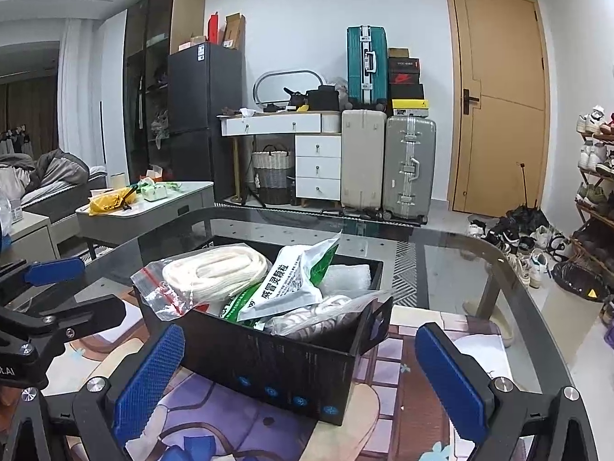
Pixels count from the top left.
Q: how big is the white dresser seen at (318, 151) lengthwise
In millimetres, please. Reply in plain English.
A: The real-world length of the white dresser seen at (318, 151) comes to approximately 475mm.
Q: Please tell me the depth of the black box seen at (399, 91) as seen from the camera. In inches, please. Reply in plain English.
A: Along the camera's viewing axis, the black box seen at (399, 91) is 65.2in out.
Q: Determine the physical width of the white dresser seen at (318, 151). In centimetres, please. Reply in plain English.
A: In reality, the white dresser seen at (318, 151) is 33.5cm wide.
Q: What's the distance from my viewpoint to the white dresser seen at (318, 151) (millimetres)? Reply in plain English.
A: The distance from the camera to the white dresser seen at (318, 151) is 1945mm.
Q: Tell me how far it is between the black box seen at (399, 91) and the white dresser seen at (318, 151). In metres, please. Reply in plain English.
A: The 3D distance between the black box seen at (399, 91) and the white dresser seen at (318, 151) comes to 0.745m.
